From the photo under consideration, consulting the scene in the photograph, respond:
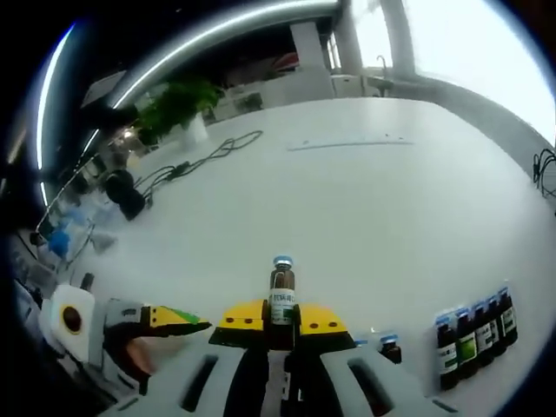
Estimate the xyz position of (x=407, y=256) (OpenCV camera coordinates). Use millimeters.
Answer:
(126, 47, 157)

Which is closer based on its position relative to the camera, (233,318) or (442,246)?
(233,318)

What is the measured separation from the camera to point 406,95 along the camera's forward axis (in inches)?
44.31

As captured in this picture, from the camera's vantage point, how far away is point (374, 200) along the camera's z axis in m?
0.226

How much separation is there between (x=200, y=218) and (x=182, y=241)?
51mm

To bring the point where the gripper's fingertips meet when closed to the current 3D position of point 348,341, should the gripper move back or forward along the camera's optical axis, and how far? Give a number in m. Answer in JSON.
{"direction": "back", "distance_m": 0.065}

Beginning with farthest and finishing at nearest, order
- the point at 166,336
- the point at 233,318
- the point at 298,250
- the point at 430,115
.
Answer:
the point at 430,115
the point at 298,250
the point at 166,336
the point at 233,318

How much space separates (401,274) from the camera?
0.146 meters

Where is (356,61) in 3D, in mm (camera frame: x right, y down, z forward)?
(1170, -2513, 2113)

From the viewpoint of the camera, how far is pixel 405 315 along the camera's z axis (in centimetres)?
11.7

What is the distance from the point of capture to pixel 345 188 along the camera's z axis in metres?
0.258

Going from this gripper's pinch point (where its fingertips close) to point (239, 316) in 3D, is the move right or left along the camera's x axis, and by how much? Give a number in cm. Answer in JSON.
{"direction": "left", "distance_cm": 3.6}

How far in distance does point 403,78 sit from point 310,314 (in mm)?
2208

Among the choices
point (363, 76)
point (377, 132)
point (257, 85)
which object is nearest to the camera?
point (377, 132)

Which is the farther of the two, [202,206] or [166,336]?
[202,206]

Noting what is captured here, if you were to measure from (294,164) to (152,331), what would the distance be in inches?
13.07

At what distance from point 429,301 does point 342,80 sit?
9.063 ft

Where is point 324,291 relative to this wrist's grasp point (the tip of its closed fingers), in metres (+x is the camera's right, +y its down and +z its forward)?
(0.024, 0.019, 0.030)

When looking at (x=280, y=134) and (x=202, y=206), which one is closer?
(x=202, y=206)

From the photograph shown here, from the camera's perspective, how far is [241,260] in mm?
206

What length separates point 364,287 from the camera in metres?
0.149

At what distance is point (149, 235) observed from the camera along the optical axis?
28.8 centimetres

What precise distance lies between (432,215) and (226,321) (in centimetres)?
24.8

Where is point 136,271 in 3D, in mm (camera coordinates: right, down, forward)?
(-258, 103, 225)

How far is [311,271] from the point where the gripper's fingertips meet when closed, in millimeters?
51

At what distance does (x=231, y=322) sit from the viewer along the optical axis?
0.257 ft

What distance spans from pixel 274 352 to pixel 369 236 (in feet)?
0.500
